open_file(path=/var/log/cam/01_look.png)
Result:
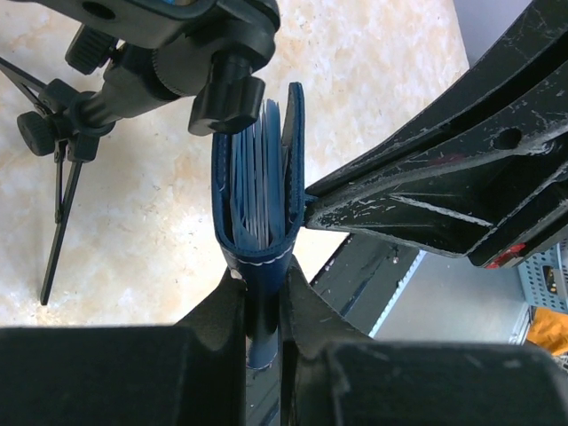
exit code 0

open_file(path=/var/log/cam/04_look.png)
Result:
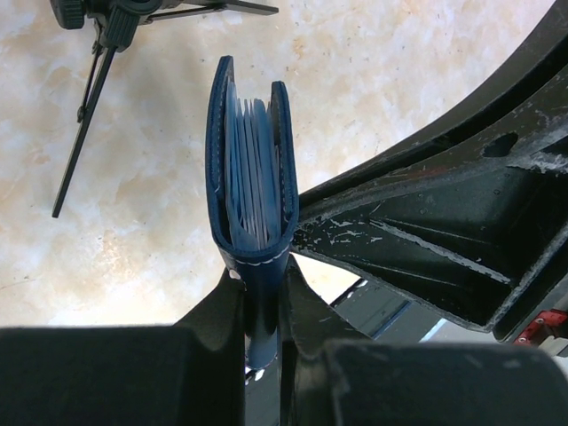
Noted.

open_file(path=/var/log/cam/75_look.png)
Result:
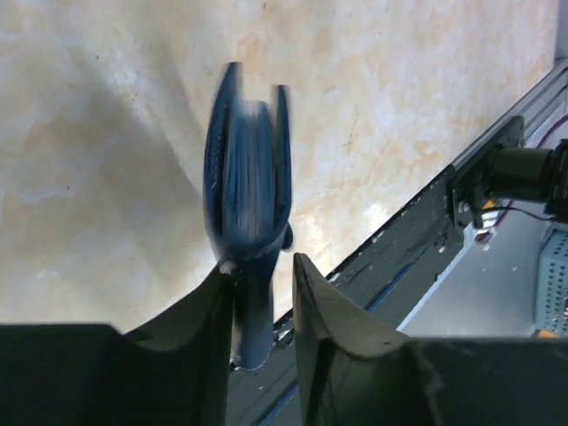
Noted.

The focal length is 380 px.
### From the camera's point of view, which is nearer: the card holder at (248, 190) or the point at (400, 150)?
The card holder at (248, 190) is closer.

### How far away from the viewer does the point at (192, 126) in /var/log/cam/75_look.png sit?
202 mm from the camera.

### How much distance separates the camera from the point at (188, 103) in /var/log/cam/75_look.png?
Estimated at 197 mm.

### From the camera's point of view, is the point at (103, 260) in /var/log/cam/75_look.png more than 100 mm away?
yep

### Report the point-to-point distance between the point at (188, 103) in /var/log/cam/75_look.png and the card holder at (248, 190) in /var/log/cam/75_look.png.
Somewhere around 118 mm.

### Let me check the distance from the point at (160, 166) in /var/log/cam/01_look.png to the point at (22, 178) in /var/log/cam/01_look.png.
It comes to 92 mm.

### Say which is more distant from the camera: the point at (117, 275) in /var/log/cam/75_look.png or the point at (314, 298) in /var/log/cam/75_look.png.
It would be the point at (117, 275) in /var/log/cam/75_look.png.

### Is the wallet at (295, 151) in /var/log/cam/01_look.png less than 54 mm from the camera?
nope

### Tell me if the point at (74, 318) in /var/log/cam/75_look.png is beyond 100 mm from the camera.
yep

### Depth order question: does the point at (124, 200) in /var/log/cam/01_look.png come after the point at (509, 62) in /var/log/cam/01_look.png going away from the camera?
yep

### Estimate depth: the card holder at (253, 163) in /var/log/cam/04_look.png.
106 mm, roughly.

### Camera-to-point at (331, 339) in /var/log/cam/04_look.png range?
The depth is 74 mm.

